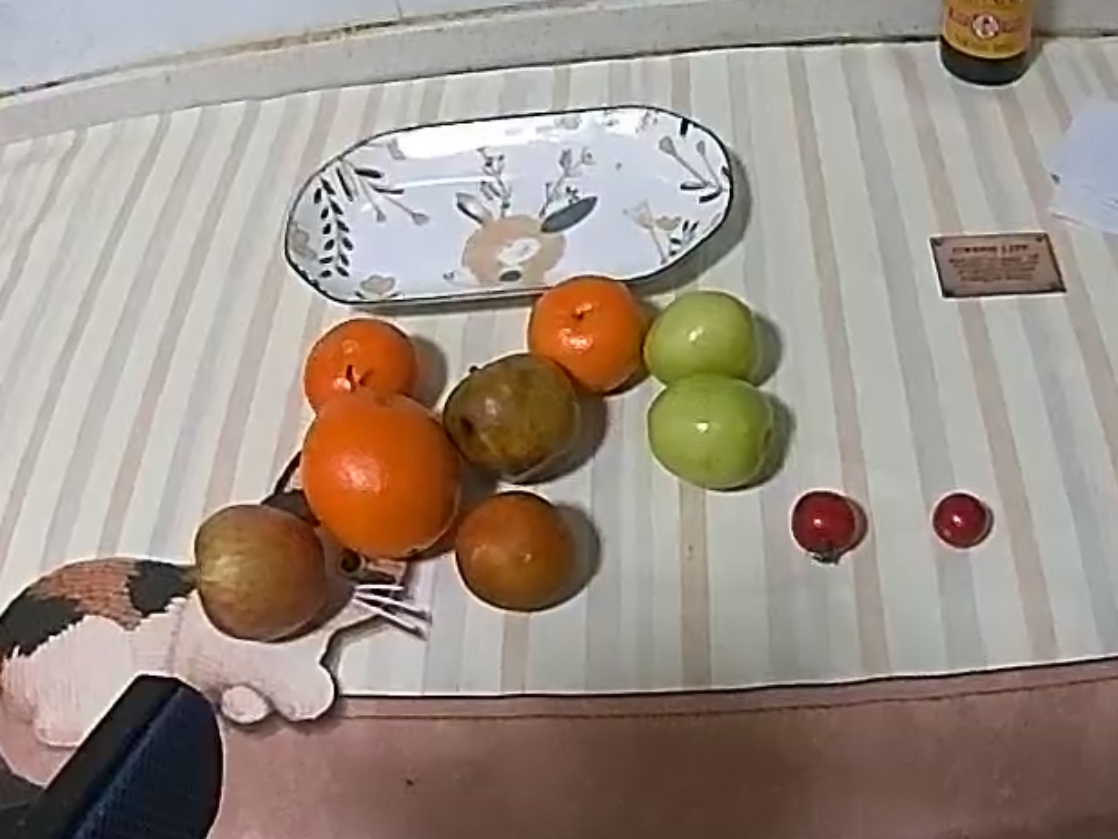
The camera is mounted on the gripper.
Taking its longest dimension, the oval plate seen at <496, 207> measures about 11.4 inches.
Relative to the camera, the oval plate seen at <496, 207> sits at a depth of 28.3 inches.
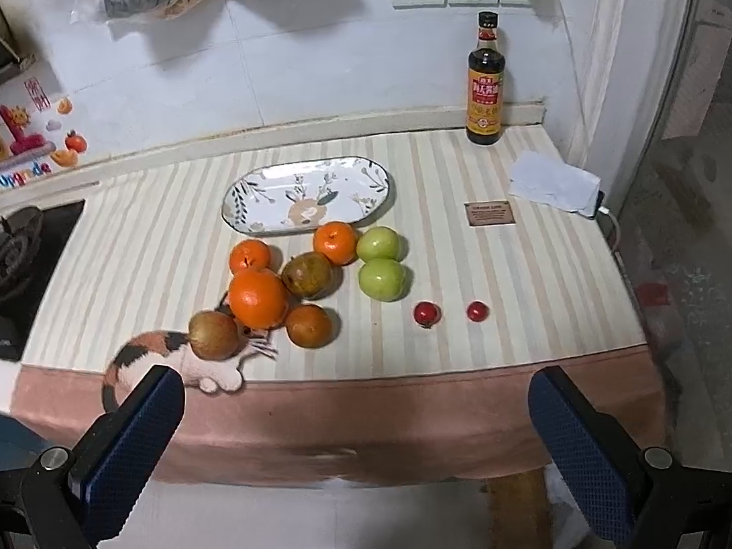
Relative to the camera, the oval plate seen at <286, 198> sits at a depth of 28.0 inches.
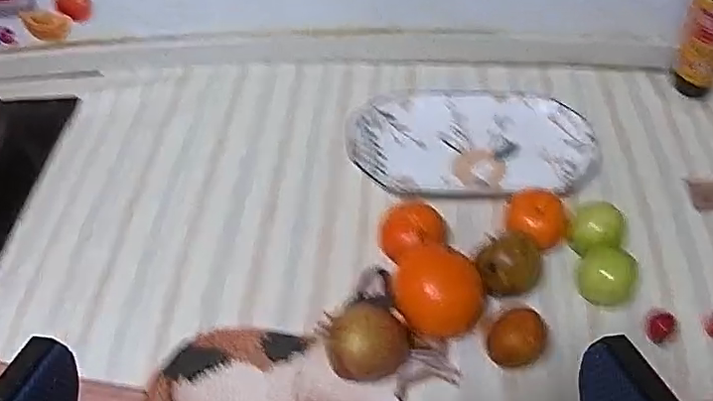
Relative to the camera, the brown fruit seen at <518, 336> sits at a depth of 18.9 inches.
